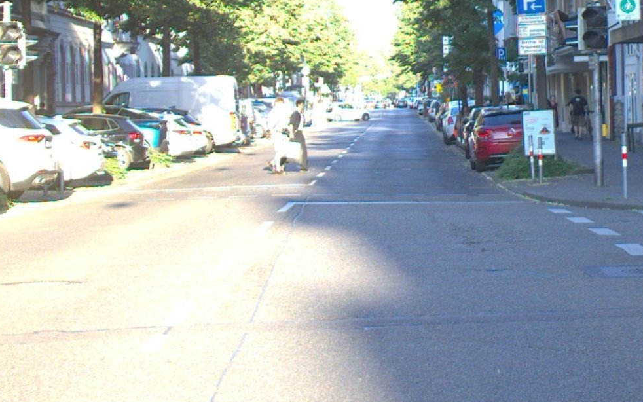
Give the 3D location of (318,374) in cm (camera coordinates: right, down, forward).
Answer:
(-1, 95, 1239)

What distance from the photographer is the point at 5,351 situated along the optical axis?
44.7 feet

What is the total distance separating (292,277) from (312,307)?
2611 mm

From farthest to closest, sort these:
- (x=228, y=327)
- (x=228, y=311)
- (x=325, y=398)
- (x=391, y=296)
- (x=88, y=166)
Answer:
(x=88, y=166), (x=391, y=296), (x=228, y=311), (x=228, y=327), (x=325, y=398)

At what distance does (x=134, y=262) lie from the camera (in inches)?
823

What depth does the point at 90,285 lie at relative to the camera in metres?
18.3

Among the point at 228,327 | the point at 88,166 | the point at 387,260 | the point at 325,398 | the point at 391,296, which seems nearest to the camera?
the point at 325,398

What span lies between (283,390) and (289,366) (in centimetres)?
99

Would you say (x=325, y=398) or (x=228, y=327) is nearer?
(x=325, y=398)

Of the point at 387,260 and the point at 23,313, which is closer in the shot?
the point at 23,313

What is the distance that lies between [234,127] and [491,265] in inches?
2197

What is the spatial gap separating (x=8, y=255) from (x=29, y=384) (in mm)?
10516

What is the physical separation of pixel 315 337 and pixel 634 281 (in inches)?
185

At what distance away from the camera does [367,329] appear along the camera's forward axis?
14669 mm

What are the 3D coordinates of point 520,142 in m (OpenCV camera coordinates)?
(4.61, -1.35, 51.64)

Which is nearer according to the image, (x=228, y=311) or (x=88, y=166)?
(x=228, y=311)

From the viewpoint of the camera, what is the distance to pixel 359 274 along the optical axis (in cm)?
1908

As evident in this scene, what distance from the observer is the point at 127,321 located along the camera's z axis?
50.7 feet

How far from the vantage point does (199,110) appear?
64432 millimetres

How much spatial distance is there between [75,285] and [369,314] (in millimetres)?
3550

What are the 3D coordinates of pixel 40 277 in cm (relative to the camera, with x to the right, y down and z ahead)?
(-243, 65, 1956)

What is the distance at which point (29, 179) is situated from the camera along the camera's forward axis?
3613 centimetres

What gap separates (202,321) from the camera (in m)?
15.3
